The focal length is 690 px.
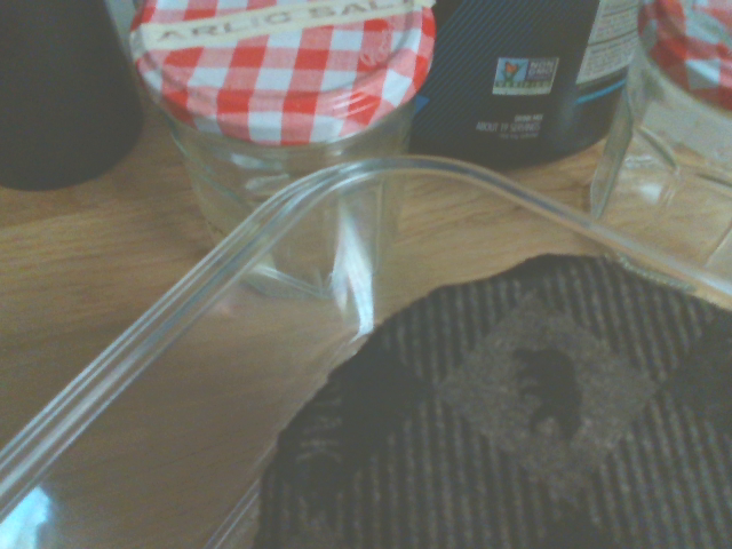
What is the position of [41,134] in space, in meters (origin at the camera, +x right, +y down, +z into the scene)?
(-0.131, -0.054, 0.281)

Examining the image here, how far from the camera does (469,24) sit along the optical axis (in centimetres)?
25.0

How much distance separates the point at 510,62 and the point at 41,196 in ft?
0.666

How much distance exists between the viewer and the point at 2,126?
0.893 feet

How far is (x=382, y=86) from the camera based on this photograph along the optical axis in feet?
0.631

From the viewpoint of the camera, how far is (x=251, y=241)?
7.83 inches

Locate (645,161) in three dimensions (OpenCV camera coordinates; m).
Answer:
(0.096, -0.037, 0.241)

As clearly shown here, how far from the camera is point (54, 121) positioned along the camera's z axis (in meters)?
0.280

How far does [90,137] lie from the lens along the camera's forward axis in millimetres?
295

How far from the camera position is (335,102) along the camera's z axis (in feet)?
0.621

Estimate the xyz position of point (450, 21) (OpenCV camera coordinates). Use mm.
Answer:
(29, -88, 249)

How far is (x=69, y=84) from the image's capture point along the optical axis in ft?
0.893

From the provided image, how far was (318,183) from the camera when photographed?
0.209 m
